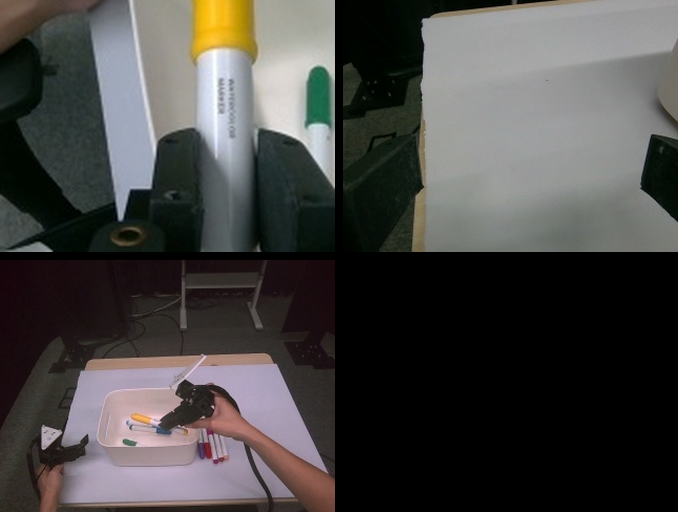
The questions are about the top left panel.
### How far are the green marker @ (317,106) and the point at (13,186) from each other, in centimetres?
37.7

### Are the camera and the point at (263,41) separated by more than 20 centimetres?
Yes.

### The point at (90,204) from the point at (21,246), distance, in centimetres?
67.6

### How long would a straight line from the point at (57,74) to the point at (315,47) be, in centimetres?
118.2

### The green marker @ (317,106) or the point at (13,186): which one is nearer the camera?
green marker @ (317,106)

